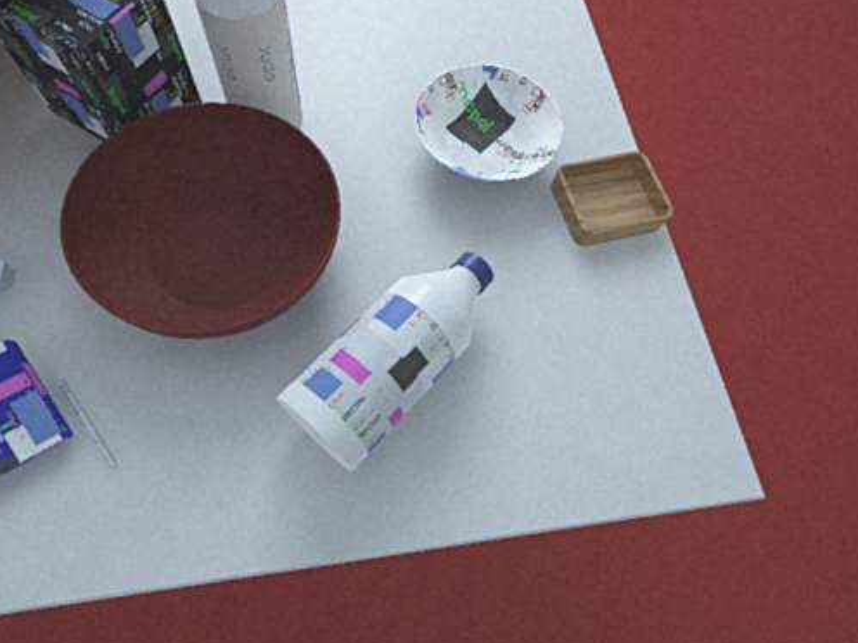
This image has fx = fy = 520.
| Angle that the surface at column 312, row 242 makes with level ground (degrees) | 36 deg |
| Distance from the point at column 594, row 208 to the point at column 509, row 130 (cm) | 10 centimeters |
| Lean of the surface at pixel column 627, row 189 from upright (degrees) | 90 deg |
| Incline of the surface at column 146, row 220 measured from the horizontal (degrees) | 29 deg |
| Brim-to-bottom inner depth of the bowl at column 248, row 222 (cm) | 5 centimeters |
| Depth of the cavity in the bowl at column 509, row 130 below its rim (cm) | 3 centimeters |
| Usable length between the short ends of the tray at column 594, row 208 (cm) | 8 centimeters |
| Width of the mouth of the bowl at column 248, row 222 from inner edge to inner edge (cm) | 19 centimeters |
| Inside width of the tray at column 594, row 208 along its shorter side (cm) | 6 centimeters |
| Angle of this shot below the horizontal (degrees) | 66 deg |
